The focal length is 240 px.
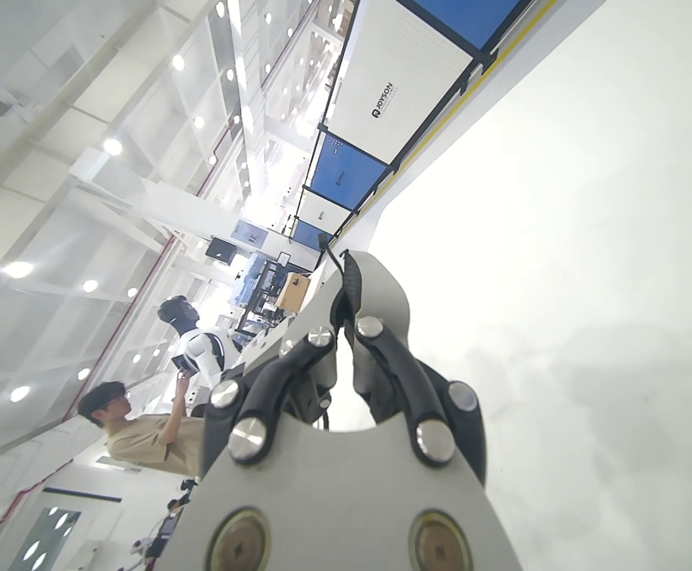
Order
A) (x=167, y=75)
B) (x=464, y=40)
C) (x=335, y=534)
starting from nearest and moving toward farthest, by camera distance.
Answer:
(x=335, y=534), (x=464, y=40), (x=167, y=75)

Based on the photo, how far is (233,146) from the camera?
4.612 metres

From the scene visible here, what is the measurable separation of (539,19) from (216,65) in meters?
4.187

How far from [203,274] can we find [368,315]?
542.4 cm

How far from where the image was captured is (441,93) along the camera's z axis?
1871mm

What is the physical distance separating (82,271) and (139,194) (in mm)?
1248

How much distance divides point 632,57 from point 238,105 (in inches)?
217.75

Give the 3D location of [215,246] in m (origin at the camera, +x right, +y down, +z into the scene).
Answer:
(-2.188, -0.319, 3.573)

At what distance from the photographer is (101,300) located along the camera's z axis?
3.605m

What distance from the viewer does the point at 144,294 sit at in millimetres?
4048

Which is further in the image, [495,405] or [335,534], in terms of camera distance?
[495,405]

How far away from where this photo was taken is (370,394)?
90 mm

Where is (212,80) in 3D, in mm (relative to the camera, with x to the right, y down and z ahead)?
(-2268, -2835, 3642)

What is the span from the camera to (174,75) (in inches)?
121.75

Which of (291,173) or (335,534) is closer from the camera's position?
(335,534)

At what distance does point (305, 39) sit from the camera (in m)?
4.660

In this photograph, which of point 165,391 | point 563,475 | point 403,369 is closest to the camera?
point 403,369

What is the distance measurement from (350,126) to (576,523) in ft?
8.713

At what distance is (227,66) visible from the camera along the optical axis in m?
3.742

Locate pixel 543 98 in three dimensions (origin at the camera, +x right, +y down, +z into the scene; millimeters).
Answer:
(204, -192, 272)

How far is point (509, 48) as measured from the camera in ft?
4.867

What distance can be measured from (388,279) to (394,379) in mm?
45
